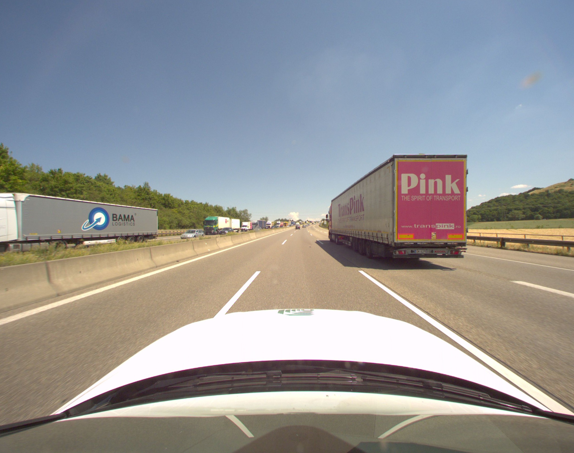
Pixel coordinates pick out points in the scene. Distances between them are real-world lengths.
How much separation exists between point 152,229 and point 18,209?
12820 millimetres

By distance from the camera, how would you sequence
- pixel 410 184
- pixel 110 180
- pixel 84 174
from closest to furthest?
pixel 410 184, pixel 84 174, pixel 110 180

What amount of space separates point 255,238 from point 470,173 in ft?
77.4

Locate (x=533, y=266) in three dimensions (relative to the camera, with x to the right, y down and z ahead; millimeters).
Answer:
(9188, 1457, 8000)

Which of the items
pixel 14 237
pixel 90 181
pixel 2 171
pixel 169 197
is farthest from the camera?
pixel 169 197

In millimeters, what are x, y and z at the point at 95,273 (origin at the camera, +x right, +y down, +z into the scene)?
(-5309, 1288, 6336)

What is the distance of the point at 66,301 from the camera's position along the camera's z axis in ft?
15.8

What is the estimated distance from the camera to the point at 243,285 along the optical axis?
5.87 m

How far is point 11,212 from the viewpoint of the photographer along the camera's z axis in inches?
566

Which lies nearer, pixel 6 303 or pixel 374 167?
pixel 6 303

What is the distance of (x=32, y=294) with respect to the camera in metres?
4.84

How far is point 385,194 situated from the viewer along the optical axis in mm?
8418

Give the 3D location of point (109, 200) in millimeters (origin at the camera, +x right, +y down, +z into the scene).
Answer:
(-38823, -5750, 49833)

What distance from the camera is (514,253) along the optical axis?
11683mm

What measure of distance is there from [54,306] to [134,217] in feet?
77.4

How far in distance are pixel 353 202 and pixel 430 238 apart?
7.80 metres

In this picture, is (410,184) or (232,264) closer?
(410,184)

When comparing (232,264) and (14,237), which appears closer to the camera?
(232,264)

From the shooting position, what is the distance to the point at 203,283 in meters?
6.32

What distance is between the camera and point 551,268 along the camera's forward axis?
7522 mm

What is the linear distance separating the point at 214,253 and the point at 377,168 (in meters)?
9.96

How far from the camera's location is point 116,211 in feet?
73.3

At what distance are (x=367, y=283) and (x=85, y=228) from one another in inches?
917
